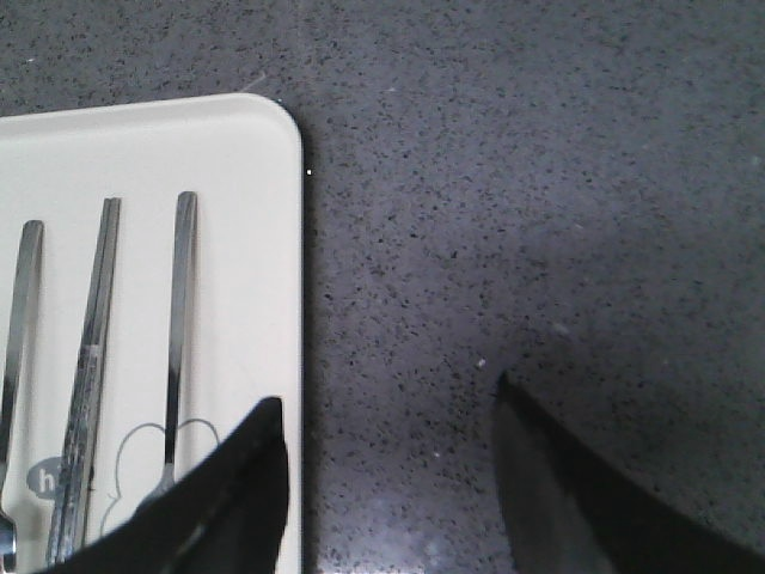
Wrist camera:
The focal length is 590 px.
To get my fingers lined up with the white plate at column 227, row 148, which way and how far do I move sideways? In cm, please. 8.1 cm left
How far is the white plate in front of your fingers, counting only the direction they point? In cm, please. 20.4 cm
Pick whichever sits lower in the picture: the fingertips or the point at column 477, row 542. the point at column 477, row 542
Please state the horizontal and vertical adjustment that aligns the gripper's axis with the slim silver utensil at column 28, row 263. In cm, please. 17.7 cm left / 2.7 cm down
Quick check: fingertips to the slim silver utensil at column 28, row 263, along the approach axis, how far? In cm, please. 17.6 cm
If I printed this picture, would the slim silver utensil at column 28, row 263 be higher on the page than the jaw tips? yes
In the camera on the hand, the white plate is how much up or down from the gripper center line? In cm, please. 2.5 cm up
